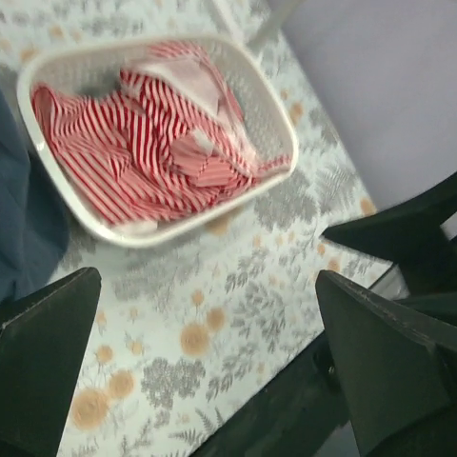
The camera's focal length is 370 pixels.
- the white basket - width: 23.9 cm
- 3D distance between the striped garment seen at (155, 151) and the white basket seen at (70, 69): 13.2 cm
